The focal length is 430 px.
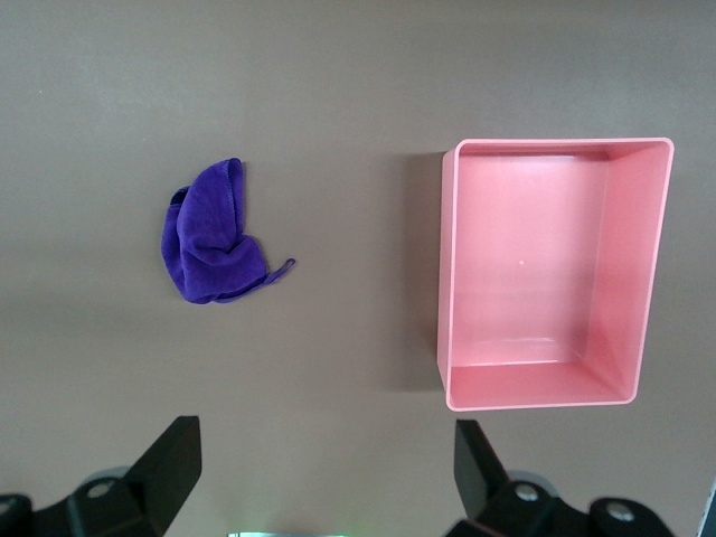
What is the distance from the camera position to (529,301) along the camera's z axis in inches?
23.57

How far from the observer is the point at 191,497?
0.655 m

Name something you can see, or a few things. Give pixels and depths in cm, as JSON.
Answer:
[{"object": "purple cloth", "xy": [214, 245], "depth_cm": 50.6}, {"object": "pink bin", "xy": [446, 269], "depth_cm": 51.9}]

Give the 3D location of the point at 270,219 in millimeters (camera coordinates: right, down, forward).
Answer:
(-117, -66, 563)

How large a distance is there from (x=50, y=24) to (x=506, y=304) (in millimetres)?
660

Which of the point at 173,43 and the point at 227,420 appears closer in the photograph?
the point at 173,43

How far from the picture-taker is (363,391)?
0.624 m

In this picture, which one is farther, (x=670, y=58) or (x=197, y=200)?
(x=670, y=58)

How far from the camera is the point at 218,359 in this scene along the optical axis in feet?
1.982

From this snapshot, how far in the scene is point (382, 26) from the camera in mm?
513

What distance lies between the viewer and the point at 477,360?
0.617 meters

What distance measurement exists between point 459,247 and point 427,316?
0.340 ft

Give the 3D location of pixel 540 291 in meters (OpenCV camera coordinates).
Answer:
(0.249, 0.029, 0.596)

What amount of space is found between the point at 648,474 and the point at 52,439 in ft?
2.976

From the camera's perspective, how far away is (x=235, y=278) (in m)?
0.540

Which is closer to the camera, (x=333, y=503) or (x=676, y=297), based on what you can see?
(x=676, y=297)

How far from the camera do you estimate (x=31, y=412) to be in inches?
24.05

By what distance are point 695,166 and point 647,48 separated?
16.6 centimetres
